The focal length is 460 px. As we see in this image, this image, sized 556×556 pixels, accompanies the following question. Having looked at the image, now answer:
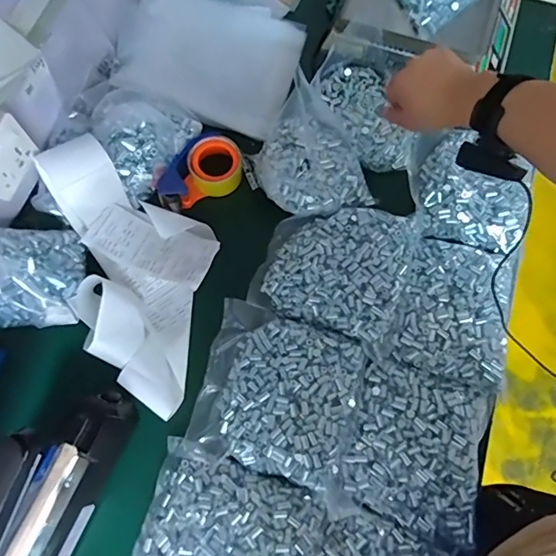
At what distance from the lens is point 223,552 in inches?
21.59

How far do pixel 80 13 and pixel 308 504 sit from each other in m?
0.773

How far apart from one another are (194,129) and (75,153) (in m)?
0.178

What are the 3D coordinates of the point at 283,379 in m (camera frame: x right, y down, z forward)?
(0.008, 0.133, 0.603)

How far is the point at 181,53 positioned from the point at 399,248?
519mm

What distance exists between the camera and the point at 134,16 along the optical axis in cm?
78.6

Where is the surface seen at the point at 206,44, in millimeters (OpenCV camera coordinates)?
(-127, -417, 821)

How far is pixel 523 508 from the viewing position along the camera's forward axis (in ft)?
1.705

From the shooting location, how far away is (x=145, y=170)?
2.288 ft

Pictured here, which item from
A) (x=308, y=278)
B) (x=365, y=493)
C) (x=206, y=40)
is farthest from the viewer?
(x=206, y=40)

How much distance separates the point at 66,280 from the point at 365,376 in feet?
1.387

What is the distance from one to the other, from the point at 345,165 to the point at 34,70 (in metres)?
0.456

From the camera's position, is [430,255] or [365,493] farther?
[430,255]

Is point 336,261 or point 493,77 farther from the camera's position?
point 336,261

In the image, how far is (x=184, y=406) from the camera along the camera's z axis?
63.2cm

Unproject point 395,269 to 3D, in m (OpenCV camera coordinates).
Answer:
(0.168, -0.013, 0.656)

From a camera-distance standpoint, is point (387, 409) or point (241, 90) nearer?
point (387, 409)

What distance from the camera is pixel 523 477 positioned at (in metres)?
1.270

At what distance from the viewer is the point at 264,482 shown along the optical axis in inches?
22.94

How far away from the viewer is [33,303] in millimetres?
605

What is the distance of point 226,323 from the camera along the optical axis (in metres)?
0.666

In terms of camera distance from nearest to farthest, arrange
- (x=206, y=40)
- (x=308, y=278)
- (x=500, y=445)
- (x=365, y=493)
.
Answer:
(x=365, y=493) < (x=308, y=278) < (x=206, y=40) < (x=500, y=445)

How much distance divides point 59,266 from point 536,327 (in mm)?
1369
